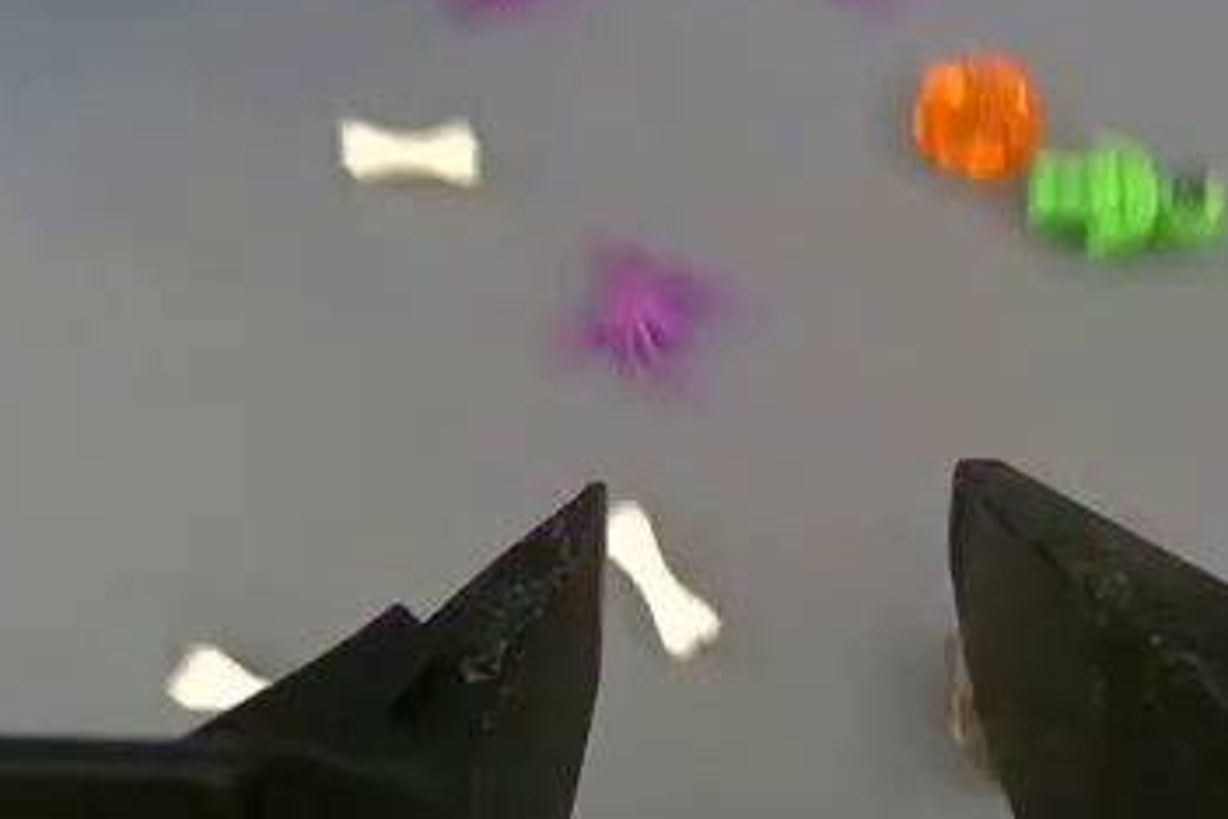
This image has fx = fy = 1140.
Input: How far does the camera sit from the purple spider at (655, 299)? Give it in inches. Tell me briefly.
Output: Measured from the camera, the purple spider at (655, 299) is 8.1 inches away.
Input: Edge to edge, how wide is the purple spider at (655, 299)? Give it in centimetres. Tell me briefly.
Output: The physical width of the purple spider at (655, 299) comes out to 1.9 centimetres.
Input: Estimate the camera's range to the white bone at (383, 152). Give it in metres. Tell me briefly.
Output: The camera is separated from the white bone at (383, 152) by 0.213 metres.
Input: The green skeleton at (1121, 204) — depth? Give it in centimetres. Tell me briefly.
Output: The depth of the green skeleton at (1121, 204) is 20.6 centimetres.
